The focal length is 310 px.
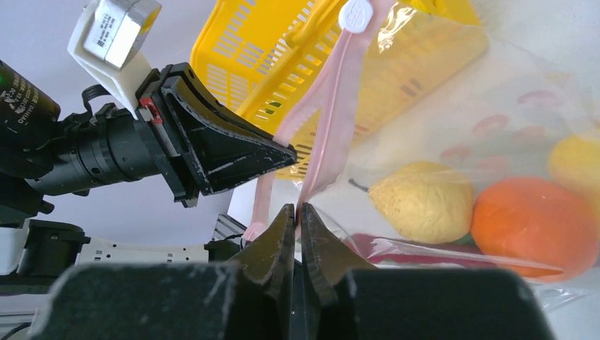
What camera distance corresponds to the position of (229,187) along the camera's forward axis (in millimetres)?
261

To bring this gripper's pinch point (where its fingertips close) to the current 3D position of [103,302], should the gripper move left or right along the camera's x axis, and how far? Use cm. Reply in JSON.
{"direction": "left", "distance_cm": 1.8}

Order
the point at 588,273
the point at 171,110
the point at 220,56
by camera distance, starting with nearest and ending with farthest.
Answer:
the point at 171,110 < the point at 588,273 < the point at 220,56

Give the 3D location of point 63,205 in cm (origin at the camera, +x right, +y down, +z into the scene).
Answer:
(-53.7, 8.3, 69.3)

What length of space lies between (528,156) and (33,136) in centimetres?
44.4

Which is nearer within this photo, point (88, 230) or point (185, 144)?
point (185, 144)

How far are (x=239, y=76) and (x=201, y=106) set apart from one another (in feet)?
1.52

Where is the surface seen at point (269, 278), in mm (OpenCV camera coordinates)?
(-6, 23, 64)

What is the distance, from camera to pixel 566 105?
0.32 metres

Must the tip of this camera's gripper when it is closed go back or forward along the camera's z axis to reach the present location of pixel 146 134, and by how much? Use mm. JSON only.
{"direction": "forward", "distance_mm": 57}

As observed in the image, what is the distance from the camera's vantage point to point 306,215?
12.3 centimetres

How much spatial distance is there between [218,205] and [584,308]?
0.81 m

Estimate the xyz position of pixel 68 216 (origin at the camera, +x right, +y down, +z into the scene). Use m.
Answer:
(-0.534, 0.109, 0.705)

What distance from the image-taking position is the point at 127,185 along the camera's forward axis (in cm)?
75.1

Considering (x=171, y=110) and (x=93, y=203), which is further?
(x=93, y=203)

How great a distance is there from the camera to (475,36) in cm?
38.4

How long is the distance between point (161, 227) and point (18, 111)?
70.7 centimetres

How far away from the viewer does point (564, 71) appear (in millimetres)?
324

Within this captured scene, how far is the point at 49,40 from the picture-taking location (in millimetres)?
596

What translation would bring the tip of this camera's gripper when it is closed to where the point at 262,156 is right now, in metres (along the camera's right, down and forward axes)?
(-0.029, -0.030, 0.110)

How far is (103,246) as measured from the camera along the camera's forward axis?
19.40 inches

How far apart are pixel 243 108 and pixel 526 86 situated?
33.7cm

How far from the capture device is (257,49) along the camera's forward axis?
2.097 ft

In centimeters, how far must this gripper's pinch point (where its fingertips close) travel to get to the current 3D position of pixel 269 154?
11.7

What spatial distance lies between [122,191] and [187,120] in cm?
64.0

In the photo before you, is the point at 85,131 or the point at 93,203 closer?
the point at 85,131

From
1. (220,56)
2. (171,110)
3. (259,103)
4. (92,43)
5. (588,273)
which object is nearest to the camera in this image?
(92,43)
